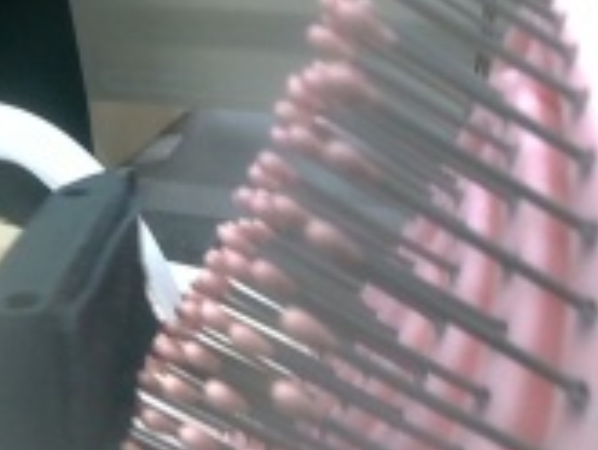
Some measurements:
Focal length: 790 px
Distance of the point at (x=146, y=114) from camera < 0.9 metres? No
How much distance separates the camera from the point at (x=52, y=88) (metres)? From the viewpoint of this photo, the point at (x=52, y=88) is 1.279 metres away.
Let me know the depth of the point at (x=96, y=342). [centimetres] From the lens, the point at (x=96, y=342) is about 8.0 centimetres away.
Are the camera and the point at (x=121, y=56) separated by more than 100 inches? No
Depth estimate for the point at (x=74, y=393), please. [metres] The point at (x=74, y=393) lies at roughly 0.076 metres from the camera.
